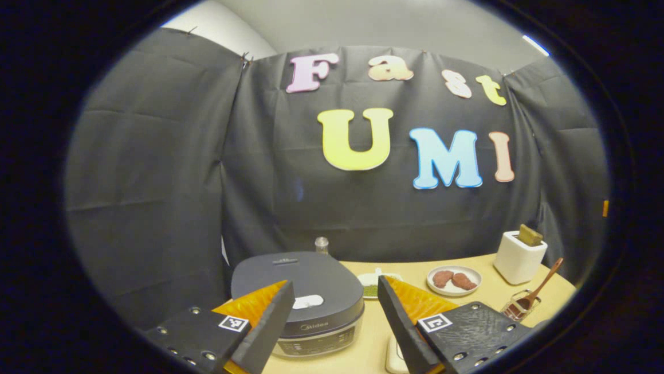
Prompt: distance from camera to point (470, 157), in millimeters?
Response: Roughly 669 millimeters.

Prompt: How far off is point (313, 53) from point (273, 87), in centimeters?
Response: Roughly 38.5 centimeters.

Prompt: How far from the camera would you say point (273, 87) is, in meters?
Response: Approximately 0.894 meters.

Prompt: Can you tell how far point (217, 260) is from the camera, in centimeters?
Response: Depth: 74.9 centimeters.

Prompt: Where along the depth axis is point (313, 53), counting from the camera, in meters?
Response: 0.885 meters from the camera.

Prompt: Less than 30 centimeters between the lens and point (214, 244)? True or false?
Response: False

